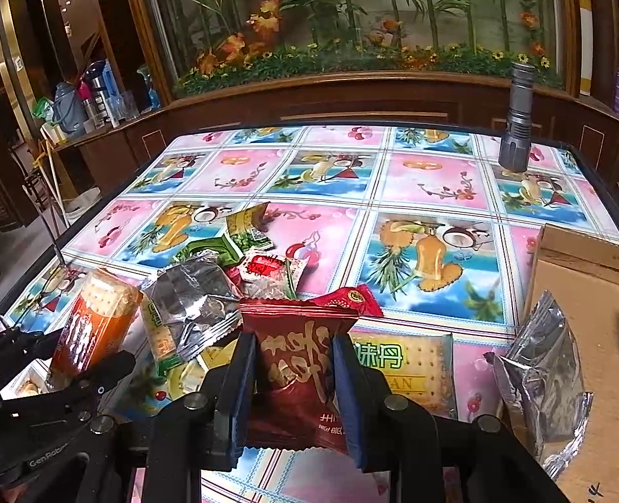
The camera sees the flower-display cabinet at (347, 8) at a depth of 940mm.
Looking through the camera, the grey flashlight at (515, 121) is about 328mm away.
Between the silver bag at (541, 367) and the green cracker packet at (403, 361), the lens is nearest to the silver bag.
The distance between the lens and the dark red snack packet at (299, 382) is 101mm.
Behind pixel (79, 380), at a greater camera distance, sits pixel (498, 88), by 776mm.
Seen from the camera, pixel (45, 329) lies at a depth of 263mm.
